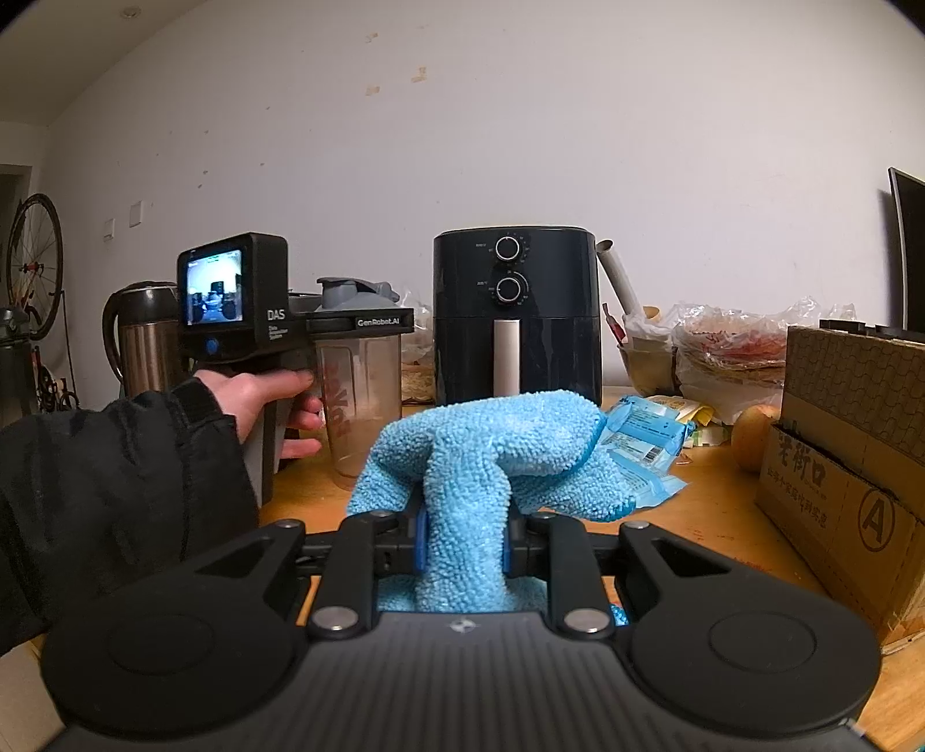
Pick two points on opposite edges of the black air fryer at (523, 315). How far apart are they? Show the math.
Real span ≈ 24.6 cm
Opposite edges: (434, 315), (599, 315)
Span in the image = 599 - 434 = 165 px
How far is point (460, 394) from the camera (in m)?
0.625
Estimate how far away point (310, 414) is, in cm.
31.8
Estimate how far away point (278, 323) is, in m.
0.249
